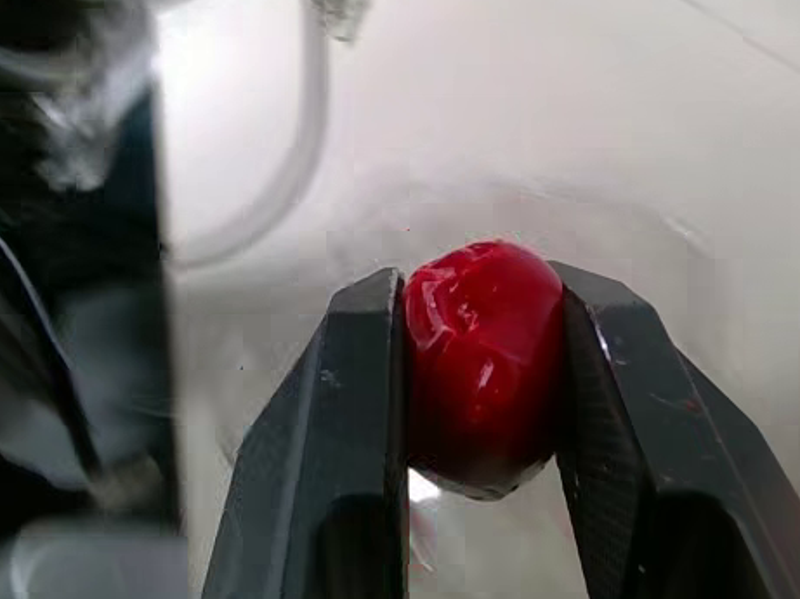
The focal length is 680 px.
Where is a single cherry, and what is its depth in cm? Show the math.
Pixel: (485, 360)
Edge pixels: (481, 242), (490, 499)
Span in pixels = sqrt((490 - 481)^2 + (499 - 242)^2) = 257 px
Physical span ≈ 3.1 cm
Depth = focal length * physical span / span in pixels = 680 * 3.1 / 257 = 8.2 cm
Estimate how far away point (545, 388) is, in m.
0.08
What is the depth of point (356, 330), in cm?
7.4
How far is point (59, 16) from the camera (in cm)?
27.8
